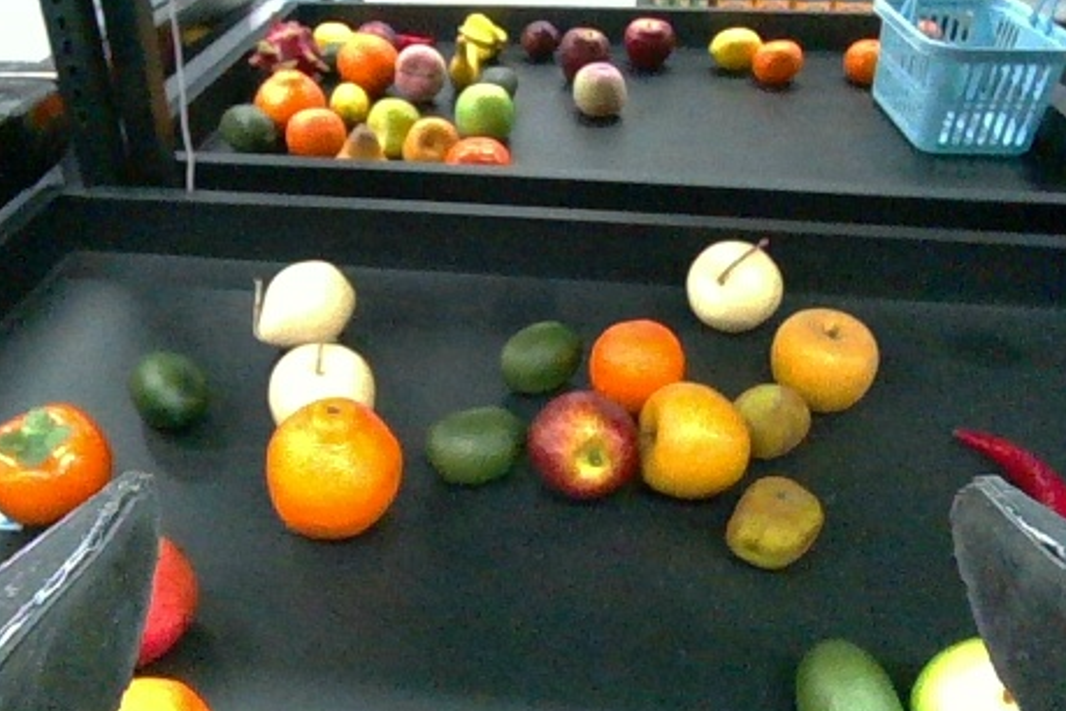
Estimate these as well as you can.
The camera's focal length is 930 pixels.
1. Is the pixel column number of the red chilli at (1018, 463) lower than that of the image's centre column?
No
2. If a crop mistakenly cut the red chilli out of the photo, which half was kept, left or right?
Left
